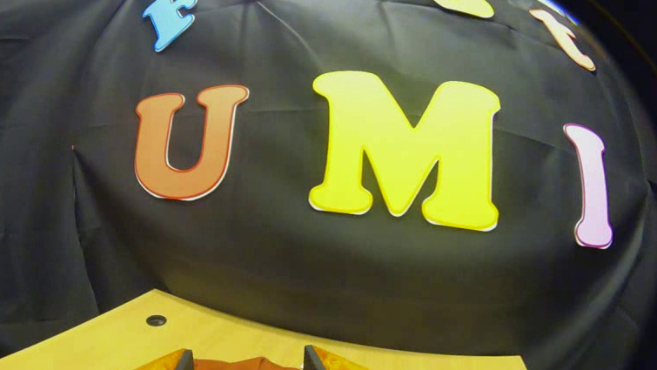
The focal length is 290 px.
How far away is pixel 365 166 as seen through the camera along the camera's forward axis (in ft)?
1.717

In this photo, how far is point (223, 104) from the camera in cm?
56.8

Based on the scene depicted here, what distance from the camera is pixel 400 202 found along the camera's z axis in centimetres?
50.8

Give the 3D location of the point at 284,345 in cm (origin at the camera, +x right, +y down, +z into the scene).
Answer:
(-7.9, 40.8, 53.2)

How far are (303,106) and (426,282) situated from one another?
461 mm

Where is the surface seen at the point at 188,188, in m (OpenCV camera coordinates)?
(-0.309, 0.001, 0.568)

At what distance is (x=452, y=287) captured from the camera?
49.8 centimetres

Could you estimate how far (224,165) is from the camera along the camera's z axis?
0.562 meters

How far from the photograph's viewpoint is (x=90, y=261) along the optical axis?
1.965 ft

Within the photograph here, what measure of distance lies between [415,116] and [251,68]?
0.360 m

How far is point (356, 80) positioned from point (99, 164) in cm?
70.6

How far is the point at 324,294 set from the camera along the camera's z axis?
21.55 inches

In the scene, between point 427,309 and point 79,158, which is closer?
point 427,309

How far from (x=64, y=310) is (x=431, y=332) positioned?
1089mm

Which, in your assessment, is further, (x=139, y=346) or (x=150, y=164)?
(x=150, y=164)

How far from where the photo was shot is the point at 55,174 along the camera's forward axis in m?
0.512

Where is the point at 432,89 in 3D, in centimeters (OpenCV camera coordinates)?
(22.4, -22.5, 51.6)

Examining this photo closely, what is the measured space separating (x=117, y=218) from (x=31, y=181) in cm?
29.9

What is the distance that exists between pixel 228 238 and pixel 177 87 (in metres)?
0.446

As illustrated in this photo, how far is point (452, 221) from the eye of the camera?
0.491 meters

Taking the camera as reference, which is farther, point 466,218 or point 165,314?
point 165,314
